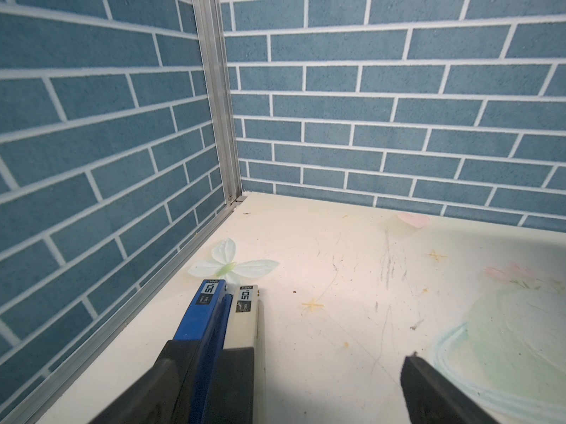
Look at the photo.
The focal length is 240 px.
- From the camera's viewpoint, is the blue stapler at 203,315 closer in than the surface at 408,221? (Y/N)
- Y
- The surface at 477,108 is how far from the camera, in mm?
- I'd estimate 360 millimeters.
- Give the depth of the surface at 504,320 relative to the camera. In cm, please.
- I'd estimate 24.1 centimeters.
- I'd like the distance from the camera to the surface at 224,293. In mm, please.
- Its depth is about 249 millimeters.
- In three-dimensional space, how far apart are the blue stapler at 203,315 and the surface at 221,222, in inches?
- 9.5 inches
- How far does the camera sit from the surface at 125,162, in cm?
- Estimated at 31.0 centimeters.
